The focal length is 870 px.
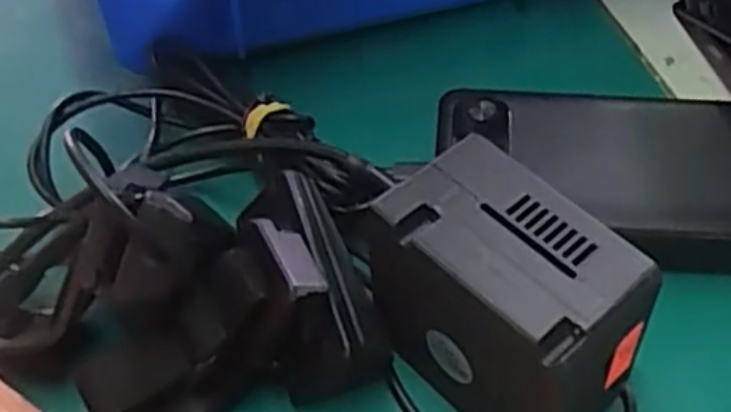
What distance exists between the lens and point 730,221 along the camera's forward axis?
0.989 ft

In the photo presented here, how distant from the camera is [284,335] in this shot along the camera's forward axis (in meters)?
0.263

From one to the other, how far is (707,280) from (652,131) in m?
0.062

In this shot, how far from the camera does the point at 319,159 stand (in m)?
0.301

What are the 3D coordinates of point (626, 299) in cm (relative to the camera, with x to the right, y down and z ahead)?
(7.0, 2.5, 22.8)

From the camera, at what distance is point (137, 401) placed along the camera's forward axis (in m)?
0.271

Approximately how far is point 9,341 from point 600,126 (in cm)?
22.2

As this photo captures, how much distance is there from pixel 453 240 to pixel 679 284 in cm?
11.4

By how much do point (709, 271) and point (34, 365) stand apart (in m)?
0.234

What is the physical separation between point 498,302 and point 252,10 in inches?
7.72

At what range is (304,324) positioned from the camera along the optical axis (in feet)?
0.859

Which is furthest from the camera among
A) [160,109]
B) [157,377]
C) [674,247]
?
[160,109]

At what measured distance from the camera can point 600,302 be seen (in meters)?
0.224

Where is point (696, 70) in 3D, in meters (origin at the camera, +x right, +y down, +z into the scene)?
(0.154, -0.063, 0.390)

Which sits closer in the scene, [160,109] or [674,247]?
[674,247]

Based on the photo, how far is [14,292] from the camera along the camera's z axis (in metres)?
0.291

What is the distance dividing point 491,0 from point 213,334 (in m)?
0.226

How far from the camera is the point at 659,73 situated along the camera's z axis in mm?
397

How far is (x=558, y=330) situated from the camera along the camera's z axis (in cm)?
22.3

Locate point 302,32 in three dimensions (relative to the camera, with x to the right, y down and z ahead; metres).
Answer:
(-0.028, -0.078, 0.395)

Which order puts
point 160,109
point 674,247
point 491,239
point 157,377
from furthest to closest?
1. point 160,109
2. point 674,247
3. point 157,377
4. point 491,239

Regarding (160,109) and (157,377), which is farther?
(160,109)

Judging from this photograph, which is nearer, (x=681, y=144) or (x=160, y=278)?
(x=160, y=278)
